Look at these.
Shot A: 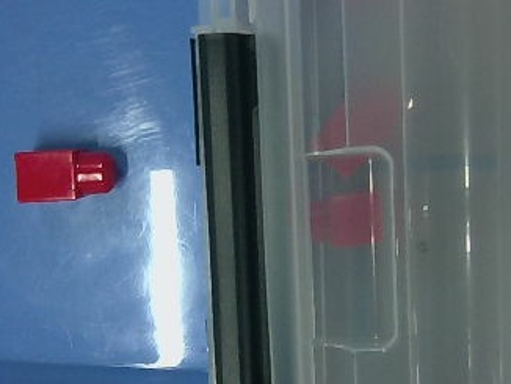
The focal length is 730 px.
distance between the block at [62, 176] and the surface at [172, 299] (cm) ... 10.5
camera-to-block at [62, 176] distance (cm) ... 45.0
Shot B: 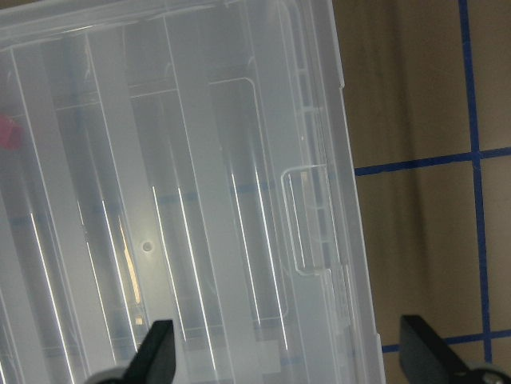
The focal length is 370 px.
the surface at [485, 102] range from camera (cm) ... 44.8
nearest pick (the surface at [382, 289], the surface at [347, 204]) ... surface at [347, 204]
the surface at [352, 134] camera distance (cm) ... 45.6
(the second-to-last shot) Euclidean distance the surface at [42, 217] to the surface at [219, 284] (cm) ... 25.6
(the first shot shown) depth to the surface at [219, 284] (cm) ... 25.5
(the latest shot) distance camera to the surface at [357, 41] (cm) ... 44.2
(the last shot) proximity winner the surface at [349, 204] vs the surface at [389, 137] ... surface at [349, 204]
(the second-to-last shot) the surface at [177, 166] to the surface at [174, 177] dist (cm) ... 0.7
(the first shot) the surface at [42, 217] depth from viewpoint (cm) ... 47.8
